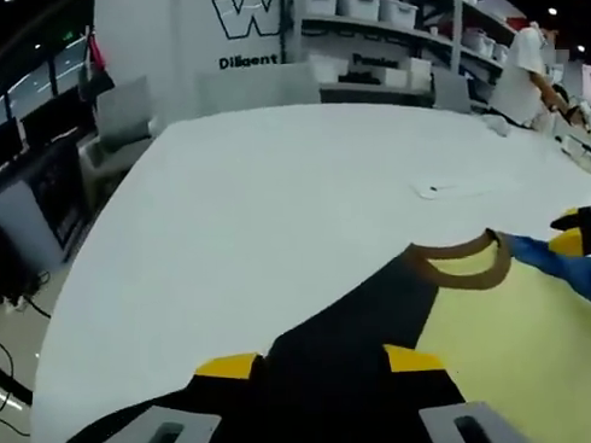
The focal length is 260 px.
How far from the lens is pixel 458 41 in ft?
5.17

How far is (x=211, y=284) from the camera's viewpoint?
0.670 feet

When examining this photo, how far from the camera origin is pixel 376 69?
2.00m

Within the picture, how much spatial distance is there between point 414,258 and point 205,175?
31.2 cm

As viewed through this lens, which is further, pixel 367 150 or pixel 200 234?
pixel 367 150

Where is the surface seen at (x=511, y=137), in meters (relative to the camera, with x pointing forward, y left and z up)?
(0.708, -0.856, 0.360)

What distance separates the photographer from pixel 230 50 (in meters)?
1.89

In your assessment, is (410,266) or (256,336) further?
(410,266)

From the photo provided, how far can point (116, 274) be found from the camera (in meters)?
0.21

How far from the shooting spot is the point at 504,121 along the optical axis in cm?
73.3

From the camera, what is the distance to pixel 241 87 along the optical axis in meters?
0.80

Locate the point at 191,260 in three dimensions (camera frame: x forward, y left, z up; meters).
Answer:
(0.228, 0.100, -0.035)

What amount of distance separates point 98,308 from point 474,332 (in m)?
0.32

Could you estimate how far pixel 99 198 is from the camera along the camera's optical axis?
1.72m

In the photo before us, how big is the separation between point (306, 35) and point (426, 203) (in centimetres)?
239.2

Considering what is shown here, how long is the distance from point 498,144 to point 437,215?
1.943 feet

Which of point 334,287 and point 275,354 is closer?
point 275,354

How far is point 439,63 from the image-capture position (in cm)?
223.6

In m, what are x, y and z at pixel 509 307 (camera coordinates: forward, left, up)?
(0.155, -0.186, -0.072)

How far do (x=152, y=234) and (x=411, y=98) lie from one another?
272.8cm

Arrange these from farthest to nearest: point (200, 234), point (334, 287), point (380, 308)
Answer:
point (200, 234), point (334, 287), point (380, 308)

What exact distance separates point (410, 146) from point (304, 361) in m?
0.46

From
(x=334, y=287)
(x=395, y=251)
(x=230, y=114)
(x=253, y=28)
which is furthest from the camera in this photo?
(x=253, y=28)
